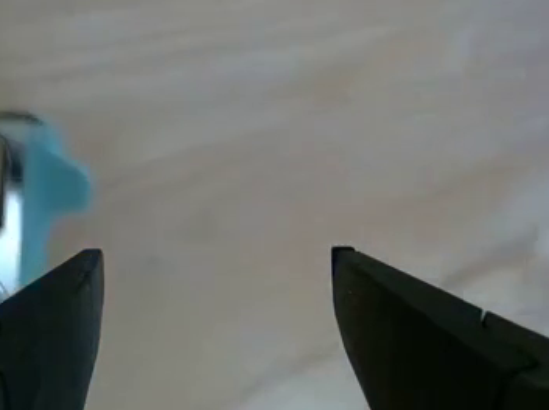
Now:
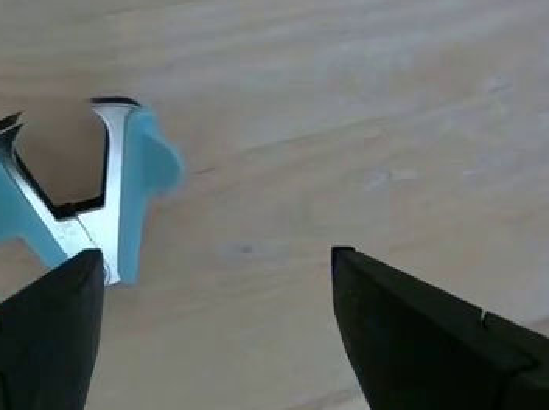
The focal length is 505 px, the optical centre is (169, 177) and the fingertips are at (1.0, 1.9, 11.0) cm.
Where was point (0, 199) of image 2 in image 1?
out of view
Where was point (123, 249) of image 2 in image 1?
[25, 274]
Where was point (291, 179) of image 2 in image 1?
[194, 187]
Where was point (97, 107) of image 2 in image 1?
out of view
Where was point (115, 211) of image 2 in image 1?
[17, 238]
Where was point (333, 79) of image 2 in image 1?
[225, 90]
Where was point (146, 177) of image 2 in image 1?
[51, 200]
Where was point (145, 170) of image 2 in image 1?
[47, 191]
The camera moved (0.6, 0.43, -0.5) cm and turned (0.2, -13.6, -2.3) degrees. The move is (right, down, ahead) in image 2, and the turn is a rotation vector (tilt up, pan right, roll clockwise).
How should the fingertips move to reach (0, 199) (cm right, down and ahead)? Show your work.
In image 1: out of view, so can't triangulate
Depth by eye ≈ 11.2 cm
Right of the camera = (x − centre x) × depth / focal length = (0 − 169) × 11.2 / 505 = -3.7 cm
Down from the camera = (y − centre y) × depth / focal length = (199 − 177) × 11.2 / 505 = 0.5 cm
Offset = (right, down, depth) − fingertips = (-3.7, 0.5, 11.2) − (1.0, 1.9, 11.0) = (-4.7, -1.4, 0.2) cm
Would closing now pinch that exact spot? maybe
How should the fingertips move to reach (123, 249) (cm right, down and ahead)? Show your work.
In image 1: (25, 274)
Lens distortion: small
With the camera's turn undone = (25, 274) rotated by (-0.2, 13.6, 2.3) degrees = (145, 269)
Parallax in x = 145 − 123 = 22 px
Pixels from centre = 145 − 169 = -24 px
Depth = (focal length × move right − pixels from centre × move ahead) / parallax = (505 × 0.6 − (-24) × (-0.5)) / 22 = (303 − 12) / 22 = 291 / 22 = 13.2 cm
Right of the camera = (x − centre x) × depth / focal length = (123 − 169) × 13.2 / 505 = -1.2 cm
Down from the camera = (y − centre y) × depth / focal length = (249 − 177) × 13.2 / 505 = 1.9 cm
Offset = (right, down, depth) − fingertips = (-1.2, 1.9, 13.2) − (1.0, 1.9, 11.0) = (-2.2, 0.0, 2.2) cm
Would closing now pinch that exact spot? no
